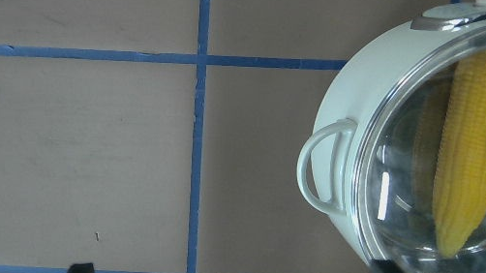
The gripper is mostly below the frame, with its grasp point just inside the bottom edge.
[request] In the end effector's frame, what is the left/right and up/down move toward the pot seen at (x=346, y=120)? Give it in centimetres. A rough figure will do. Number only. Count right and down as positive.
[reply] [10, -3]
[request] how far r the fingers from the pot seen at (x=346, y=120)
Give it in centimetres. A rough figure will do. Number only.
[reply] 21
